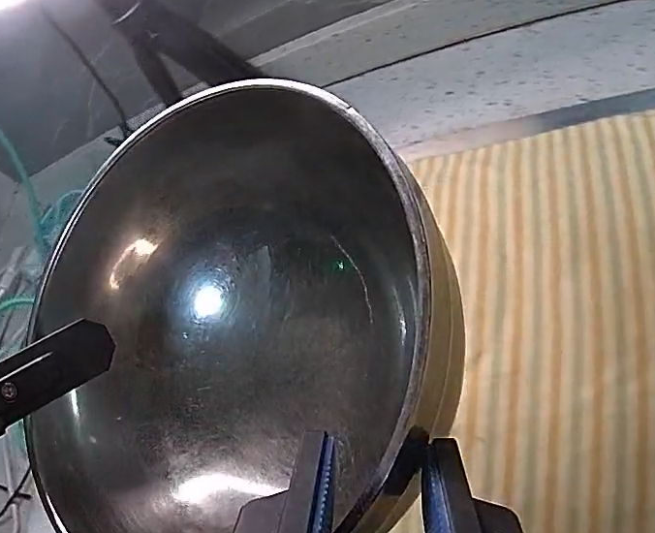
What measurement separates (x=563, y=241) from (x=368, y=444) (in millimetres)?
168

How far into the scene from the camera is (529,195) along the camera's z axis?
295 mm

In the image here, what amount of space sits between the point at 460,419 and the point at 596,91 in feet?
0.746

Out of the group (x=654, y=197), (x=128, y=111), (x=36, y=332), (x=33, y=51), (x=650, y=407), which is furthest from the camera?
(x=128, y=111)

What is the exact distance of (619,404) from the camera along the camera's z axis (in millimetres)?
219

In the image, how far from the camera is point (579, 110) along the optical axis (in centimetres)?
33.5

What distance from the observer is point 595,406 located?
22.5cm

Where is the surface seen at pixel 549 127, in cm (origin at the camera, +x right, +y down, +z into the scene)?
(13.5, -8.7, 34.3)

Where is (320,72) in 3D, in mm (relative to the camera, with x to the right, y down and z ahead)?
(-7, -160, 476)

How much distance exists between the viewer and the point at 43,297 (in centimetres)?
19.0

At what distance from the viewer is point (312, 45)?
1.486ft

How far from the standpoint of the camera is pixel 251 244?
0.620 feet

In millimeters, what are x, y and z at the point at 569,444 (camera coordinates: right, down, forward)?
(99, 72, 223)

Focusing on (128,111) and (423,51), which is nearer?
(423,51)

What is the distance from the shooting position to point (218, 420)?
0.593 feet

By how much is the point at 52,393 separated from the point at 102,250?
5.4 centimetres

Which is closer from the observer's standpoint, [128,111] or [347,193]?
[347,193]

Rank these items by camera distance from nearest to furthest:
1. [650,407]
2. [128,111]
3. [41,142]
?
[650,407]
[128,111]
[41,142]

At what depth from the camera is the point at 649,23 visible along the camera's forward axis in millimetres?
340

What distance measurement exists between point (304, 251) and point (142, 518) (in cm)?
9.7

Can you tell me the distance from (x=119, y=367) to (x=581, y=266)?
7.96 inches

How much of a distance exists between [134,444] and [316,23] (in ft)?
1.202

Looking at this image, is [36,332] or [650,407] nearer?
[36,332]
